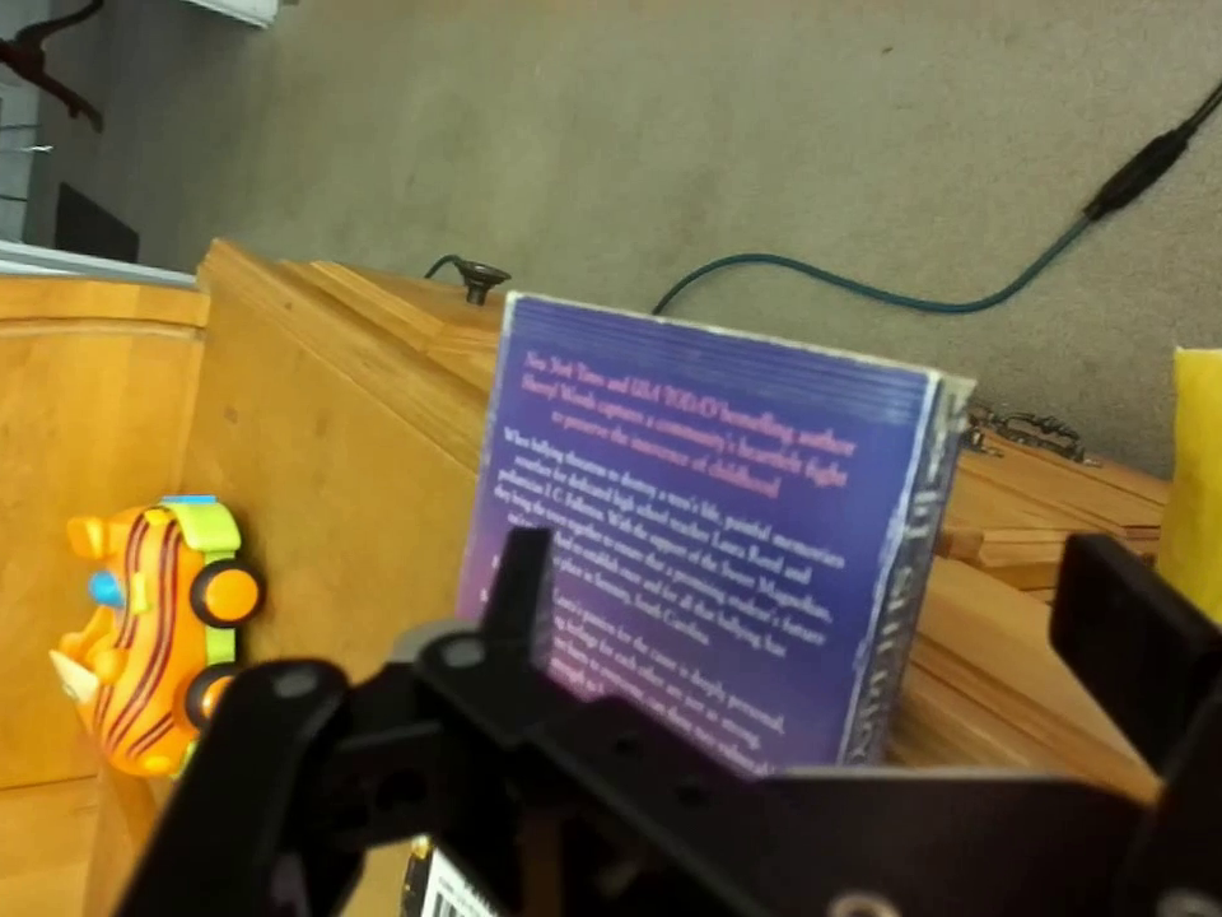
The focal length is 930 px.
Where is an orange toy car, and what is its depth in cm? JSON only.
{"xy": [144, 666], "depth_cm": 37.6}
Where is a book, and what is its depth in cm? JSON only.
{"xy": [727, 460], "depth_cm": 16.1}
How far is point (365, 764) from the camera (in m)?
0.110
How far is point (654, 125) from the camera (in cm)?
137.5
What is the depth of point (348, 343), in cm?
36.0
